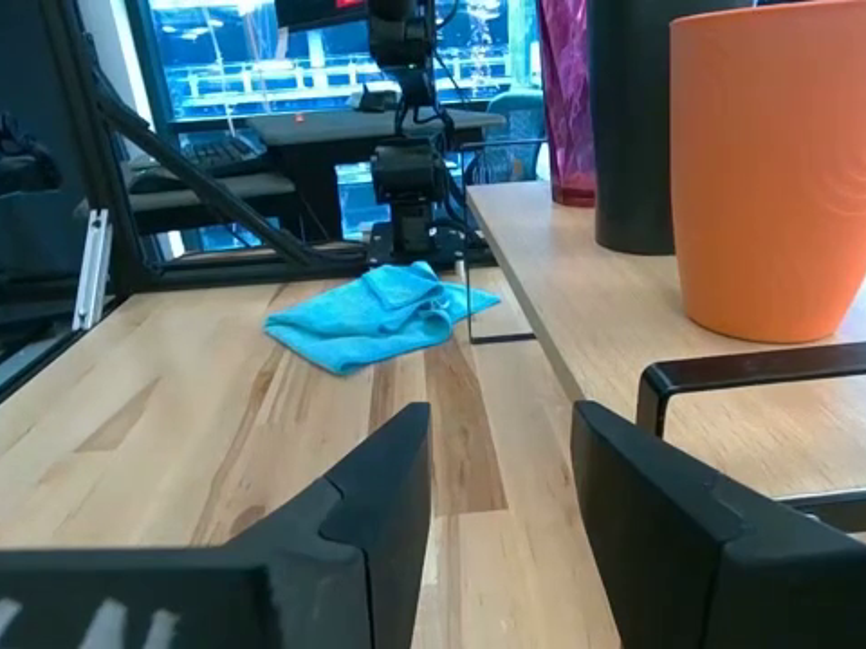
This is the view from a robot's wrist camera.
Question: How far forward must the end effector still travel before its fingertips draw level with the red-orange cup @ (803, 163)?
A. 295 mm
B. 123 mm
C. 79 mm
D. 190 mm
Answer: C

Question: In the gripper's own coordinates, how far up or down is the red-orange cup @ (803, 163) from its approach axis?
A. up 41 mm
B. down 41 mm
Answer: A

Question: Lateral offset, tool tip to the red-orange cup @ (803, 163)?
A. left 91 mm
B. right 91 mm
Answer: B

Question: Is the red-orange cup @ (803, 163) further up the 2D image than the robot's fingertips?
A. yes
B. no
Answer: A

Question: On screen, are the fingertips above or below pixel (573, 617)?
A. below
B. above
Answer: B

